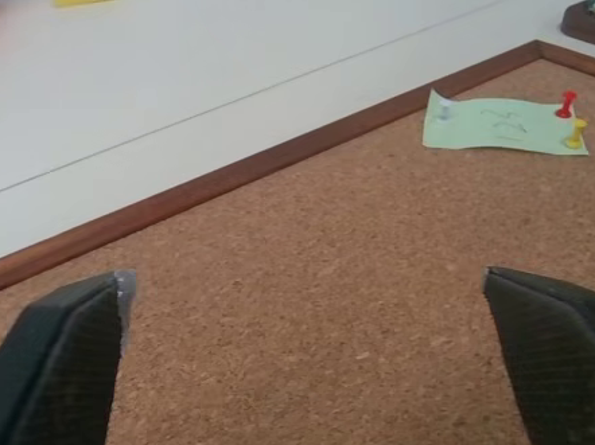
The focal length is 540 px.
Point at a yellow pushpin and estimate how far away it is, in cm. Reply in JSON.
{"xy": [575, 141], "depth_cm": 25.1}
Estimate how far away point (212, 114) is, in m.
0.333
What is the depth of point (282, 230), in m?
0.224
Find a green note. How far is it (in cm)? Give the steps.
Location: (524, 125)
Opposite edges: (426, 118), (572, 130)
Apparent size = √((572 − 426)² + (130 − 118)²) = 146 px
Real size ≈ 7.0 cm
Depth = focal length × real size / apparent size = 540 × 7.0 / 146 = 25.9 cm
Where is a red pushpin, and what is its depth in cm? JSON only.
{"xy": [563, 112], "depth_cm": 27.2}
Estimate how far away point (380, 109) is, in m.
0.289
